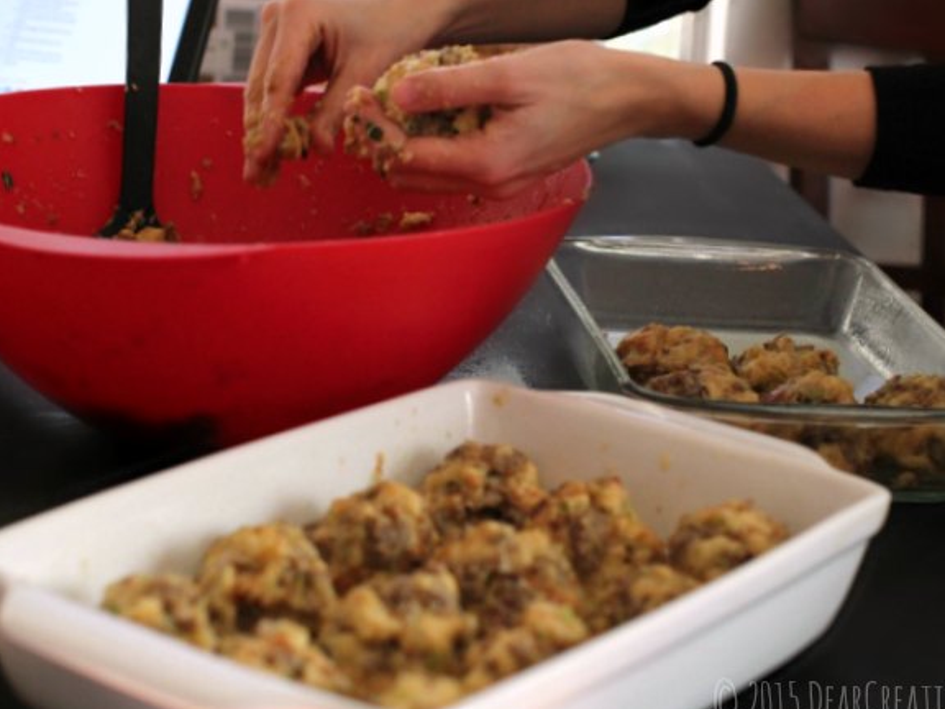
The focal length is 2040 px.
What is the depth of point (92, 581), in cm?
81.9
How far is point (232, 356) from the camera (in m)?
0.958
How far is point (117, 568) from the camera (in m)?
0.827
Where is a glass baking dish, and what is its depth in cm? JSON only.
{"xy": [798, 312], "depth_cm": 124.9}
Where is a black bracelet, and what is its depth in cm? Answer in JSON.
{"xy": [725, 105], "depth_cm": 112.2}
